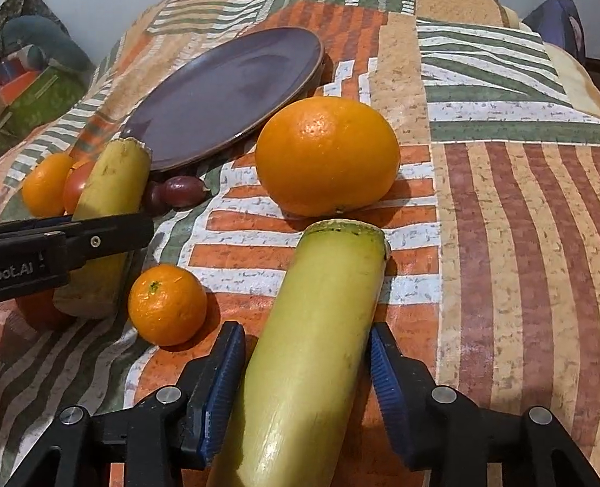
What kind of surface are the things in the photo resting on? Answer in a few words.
A patterned, striped cloth

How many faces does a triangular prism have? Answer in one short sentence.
A triangular prism has five faces.

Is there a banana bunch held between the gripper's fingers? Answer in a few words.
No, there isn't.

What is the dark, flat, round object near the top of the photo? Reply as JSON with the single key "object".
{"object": "plate"}

Which is closest to the camera between the spot seen at <37, 98> and point <518, 318>?
Point <518, 318>.

Tell me the distance from the viewpoint to point <166, 226>. Measure in centimeters.
17.6 centimeters.

For this image, is the plate seen at <226, 98> less than 11 centimeters away from the camera?
Nope.

Need the closer of point <454, 67> and point <547, 353> to the camera.
Point <547, 353>.

